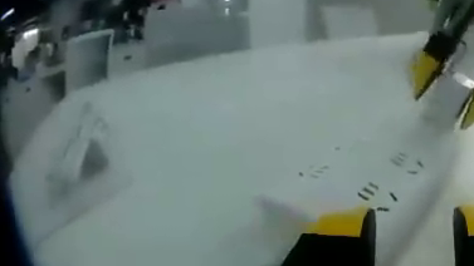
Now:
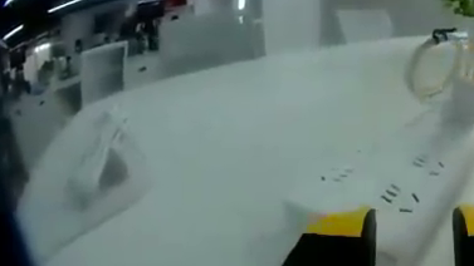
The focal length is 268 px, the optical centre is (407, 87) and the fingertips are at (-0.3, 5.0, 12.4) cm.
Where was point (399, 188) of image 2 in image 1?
[377, 187]
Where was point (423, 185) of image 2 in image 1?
[401, 183]
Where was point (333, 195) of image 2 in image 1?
[312, 191]
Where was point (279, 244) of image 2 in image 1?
[259, 241]
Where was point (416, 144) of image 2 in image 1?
[395, 143]
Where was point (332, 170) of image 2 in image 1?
[310, 166]
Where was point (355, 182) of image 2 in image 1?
[332, 179]
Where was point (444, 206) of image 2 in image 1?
[424, 205]
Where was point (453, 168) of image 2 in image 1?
[432, 168]
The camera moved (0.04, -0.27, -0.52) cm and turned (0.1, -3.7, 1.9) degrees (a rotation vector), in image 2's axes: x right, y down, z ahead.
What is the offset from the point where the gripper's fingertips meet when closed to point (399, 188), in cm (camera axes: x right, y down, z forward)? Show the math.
In image 1: (377, 187)
Lens distortion: small
Without the rotation = (377, 187) rotated by (-0.1, 3.7, -1.9) degrees = (398, 188)
Disparity in x = 398 − 399 = -1 px, too small to triangulate
Depth ≈ 16.8 cm
Right of the camera ≈ -0.6 cm
Down from the camera ≈ 6.7 cm
Offset = (right, down, depth) − fingertips = (-0.6, 6.7, 16.8) − (-0.3, 5.0, 12.4) = (-0.3, 1.7, 4.4) cm
Is that point where the fingertips would close? no
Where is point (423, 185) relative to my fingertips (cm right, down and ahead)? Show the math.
In image 1: (401, 183)
Lens distortion: small
Without the rotation = (401, 183) rotated by (-0.1, 3.7, -1.9) degrees = (422, 183)
Disparity in y = 183 − 185 = -2 px, too small to triangulate
Depth ≈ 17.4 cm
Right of the camera ≈ 1.0 cm
Down from the camera ≈ 6.7 cm
Offset = (right, down, depth) − fingertips = (1.0, 6.7, 17.4) − (-0.3, 5.0, 12.4) = (1.3, 1.7, 5.0) cm
Is that point where the fingertips would close? no
